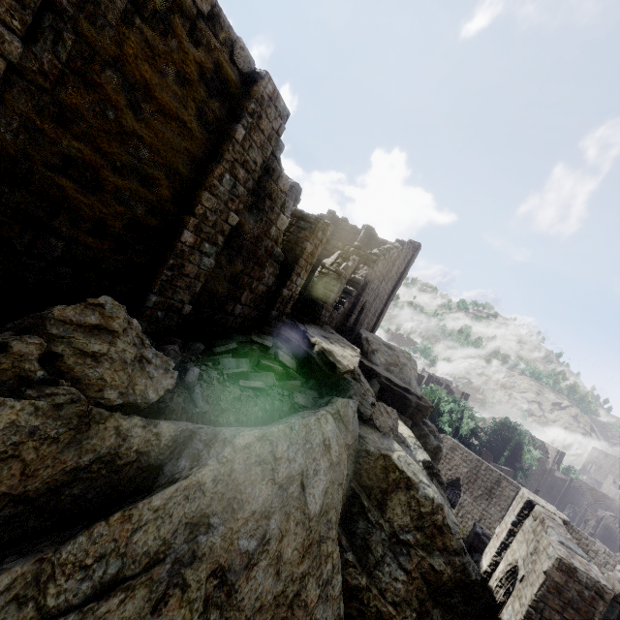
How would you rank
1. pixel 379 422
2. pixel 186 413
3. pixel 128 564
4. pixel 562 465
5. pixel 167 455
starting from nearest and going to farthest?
pixel 128 564 → pixel 167 455 → pixel 186 413 → pixel 379 422 → pixel 562 465

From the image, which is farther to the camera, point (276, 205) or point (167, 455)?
point (276, 205)

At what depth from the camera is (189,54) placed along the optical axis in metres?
5.76

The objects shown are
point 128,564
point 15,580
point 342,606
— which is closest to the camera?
point 15,580

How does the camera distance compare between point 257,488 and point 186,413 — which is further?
point 186,413

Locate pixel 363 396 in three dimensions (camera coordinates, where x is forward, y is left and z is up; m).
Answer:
(13.73, -2.38, -3.84)

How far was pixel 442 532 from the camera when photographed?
988cm

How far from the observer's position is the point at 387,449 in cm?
1093

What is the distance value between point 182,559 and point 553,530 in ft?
40.0

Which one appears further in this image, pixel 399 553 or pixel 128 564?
pixel 399 553

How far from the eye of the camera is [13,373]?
12.2 ft

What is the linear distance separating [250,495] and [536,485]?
88.6 metres

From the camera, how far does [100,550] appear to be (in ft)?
12.2

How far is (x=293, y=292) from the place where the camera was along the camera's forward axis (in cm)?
1266

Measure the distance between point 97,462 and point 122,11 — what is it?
674 cm

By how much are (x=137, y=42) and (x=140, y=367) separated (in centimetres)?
529

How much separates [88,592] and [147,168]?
6.52 meters

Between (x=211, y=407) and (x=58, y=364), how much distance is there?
3.81m

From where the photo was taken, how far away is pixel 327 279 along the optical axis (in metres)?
16.4

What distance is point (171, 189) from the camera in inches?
261

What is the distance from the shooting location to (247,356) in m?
10.0

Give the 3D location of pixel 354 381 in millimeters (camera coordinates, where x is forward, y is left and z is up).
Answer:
(14961, -2127, -3436)

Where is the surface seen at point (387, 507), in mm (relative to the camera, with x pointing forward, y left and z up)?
(9914, -2494, -6305)
